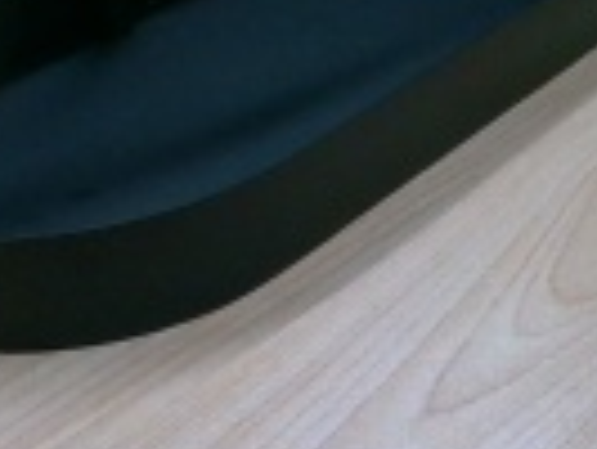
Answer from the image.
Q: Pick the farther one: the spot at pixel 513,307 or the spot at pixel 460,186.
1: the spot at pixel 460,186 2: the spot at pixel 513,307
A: 1
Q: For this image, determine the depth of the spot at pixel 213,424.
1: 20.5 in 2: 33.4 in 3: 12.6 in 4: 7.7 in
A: 4
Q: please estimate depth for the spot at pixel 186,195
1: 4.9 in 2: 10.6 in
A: 2
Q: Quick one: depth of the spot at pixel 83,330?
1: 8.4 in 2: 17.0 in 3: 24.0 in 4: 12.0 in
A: 1
